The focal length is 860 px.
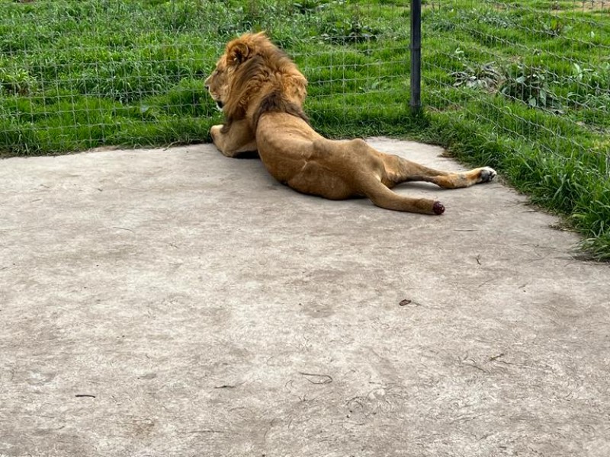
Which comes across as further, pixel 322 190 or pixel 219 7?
pixel 219 7

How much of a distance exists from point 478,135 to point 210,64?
9.09 ft

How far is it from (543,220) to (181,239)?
2.18 metres

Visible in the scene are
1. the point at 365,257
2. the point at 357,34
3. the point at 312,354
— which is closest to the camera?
the point at 312,354

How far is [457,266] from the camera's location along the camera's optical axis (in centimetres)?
447

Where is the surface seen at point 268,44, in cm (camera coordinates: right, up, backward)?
(-28, 143, -663)

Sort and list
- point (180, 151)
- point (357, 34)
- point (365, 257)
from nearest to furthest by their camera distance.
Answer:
point (365, 257) < point (180, 151) < point (357, 34)

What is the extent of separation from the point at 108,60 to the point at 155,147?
58.2 inches

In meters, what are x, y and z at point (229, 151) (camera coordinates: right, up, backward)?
(-0.58, 0.60, -6.63)

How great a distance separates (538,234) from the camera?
4953 mm

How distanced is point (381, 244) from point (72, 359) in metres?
1.91

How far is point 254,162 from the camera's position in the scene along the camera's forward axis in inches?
258

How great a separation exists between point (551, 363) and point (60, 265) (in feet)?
8.46

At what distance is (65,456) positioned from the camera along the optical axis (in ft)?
9.71

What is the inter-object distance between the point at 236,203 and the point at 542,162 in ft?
6.79

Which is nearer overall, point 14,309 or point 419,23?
point 14,309

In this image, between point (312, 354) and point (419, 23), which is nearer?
point (312, 354)

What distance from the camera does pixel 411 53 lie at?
293 inches

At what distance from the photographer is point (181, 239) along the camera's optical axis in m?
4.93

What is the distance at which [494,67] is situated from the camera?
25.7 feet

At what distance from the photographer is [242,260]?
181 inches

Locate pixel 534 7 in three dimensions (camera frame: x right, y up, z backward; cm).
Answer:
(222, 213, -825)

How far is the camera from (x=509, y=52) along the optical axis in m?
7.55
